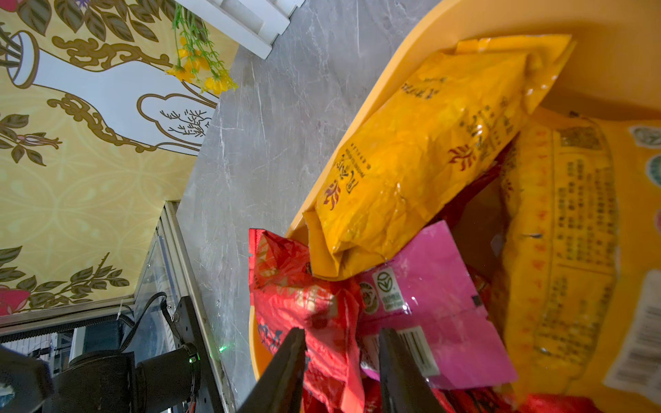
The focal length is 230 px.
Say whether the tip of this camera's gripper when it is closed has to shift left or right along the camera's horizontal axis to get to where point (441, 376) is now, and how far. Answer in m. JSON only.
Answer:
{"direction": "right", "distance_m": 0.038}

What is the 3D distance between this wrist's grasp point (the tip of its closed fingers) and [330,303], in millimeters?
14

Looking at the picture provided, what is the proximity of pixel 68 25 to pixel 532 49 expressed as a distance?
488 mm

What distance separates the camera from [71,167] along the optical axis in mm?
376

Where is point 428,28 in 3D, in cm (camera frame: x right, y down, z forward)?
(4.1, -7.6, 10.6)

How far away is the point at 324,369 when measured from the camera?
0.10 meters

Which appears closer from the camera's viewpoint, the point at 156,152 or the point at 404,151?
the point at 404,151

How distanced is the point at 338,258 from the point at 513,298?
64 mm

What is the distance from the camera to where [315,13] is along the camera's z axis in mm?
252

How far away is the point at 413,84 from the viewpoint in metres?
0.10

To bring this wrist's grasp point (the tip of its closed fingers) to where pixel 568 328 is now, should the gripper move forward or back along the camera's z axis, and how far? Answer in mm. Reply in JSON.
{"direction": "back", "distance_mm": 19}

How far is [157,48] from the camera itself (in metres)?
0.35

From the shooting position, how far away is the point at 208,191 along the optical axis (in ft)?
1.24

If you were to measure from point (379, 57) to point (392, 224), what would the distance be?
0.17 metres

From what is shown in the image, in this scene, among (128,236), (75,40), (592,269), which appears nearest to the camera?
(592,269)

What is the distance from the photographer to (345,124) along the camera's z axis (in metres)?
0.21

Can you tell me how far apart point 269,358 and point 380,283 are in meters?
0.12

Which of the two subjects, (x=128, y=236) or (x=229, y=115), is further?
(x=128, y=236)

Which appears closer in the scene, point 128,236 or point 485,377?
point 485,377

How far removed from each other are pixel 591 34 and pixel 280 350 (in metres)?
0.15

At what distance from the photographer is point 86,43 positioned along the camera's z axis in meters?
0.31

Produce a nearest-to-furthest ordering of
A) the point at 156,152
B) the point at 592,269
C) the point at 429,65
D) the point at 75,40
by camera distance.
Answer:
the point at 592,269 → the point at 429,65 → the point at 75,40 → the point at 156,152

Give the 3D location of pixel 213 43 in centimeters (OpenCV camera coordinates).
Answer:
(-15.3, -18.9, 28.5)

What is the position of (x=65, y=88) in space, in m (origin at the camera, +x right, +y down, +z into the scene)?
(-0.379, -0.155, 0.323)

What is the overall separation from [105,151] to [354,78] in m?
0.45

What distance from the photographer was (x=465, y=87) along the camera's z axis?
0.256 ft

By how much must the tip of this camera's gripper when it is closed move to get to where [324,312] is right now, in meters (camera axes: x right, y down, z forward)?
(-0.006, -0.010, 0.002)
